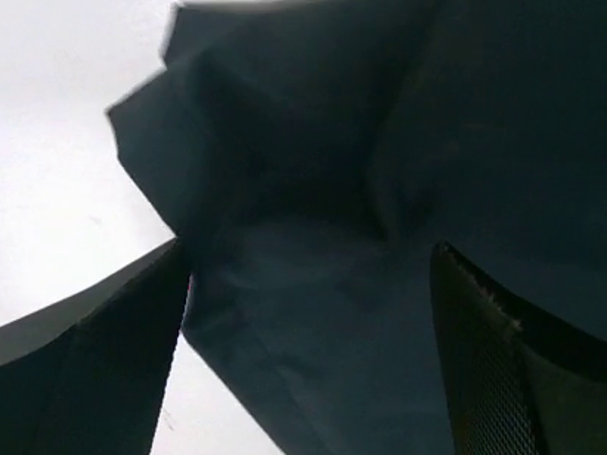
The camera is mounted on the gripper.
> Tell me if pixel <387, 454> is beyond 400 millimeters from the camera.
No.
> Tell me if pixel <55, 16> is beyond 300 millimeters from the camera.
No.
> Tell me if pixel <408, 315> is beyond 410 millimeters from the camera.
No.
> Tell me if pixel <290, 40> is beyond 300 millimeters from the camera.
No.
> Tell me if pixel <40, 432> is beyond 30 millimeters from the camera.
Yes.
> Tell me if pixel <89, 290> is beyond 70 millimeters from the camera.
Yes.
